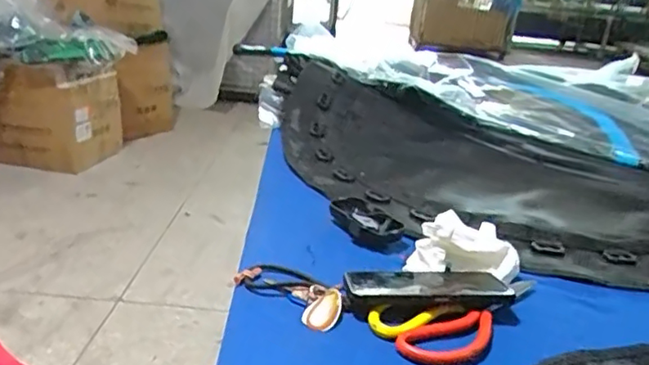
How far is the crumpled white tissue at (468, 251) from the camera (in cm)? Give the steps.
Edges: (407, 258), (519, 272)
Real size ~ 12.8 cm
Size in pixels = sqrt((519 - 407)**2 + (272 - 258)**2) = 113 px
Focal length ~ 580 px
Distance from the camera = focal length * real size / size in pixels = 580 * 12.8 / 113 = 65.7 cm
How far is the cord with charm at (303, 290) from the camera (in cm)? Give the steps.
Edges: (233, 278), (341, 313)
Real size ~ 11.6 cm
Size in pixels = sqrt((341 - 233)**2 + (313 - 278)**2) = 114 px
Distance from the camera = focal length * real size / size in pixels = 580 * 11.6 / 114 = 59.0 cm
